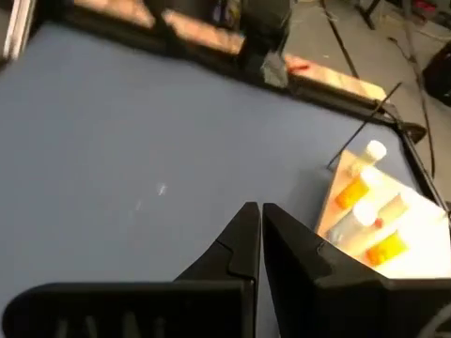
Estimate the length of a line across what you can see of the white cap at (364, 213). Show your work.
Real size ~ 2.6 cm
Edge pixels: (355, 204), (373, 222)
Apparent size = sqrt((373 - 355)**2 + (222 - 204)**2) = 25 px
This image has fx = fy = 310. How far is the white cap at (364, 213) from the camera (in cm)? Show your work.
Depth = focal length * real size / apparent size = 310 * 2.6 / 25 = 32.2 cm
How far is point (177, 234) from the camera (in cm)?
35.0
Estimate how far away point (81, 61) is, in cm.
47.6
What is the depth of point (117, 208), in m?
0.345
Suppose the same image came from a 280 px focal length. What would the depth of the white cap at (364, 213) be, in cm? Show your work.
Depth = focal length * real size / apparent size = 280 * 2.6 / 25 = 29.1 cm
